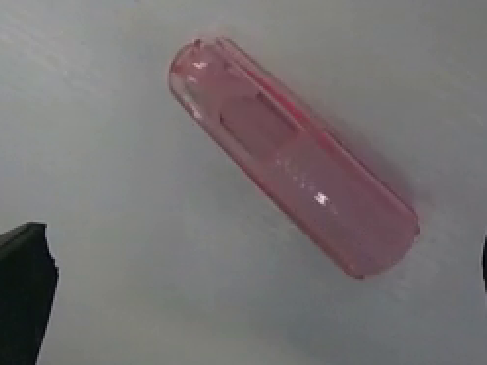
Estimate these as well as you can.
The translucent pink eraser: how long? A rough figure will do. 9 cm.
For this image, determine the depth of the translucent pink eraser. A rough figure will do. 21 cm.
